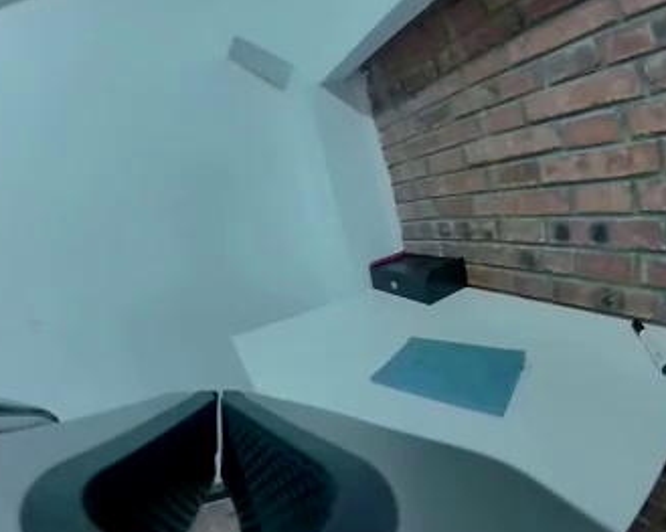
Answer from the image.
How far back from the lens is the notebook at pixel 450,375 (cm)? about 50.6 cm
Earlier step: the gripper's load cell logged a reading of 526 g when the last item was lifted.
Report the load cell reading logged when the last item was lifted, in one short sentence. The load cell logged a reading of 526 g.
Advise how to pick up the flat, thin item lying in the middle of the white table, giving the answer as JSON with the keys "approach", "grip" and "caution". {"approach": "slide it until one edge overhangs the table", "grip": "pinch the overhanging edge from above and below", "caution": "keep it level and avoid bending it"}
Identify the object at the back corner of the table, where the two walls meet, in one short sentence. It is a small black box.
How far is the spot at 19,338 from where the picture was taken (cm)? about 65.0 cm
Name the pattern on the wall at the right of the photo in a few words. Rows of bricks with mortar lines
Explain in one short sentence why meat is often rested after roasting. Resting lets the meat hold on to more of its juices when it is sliced.
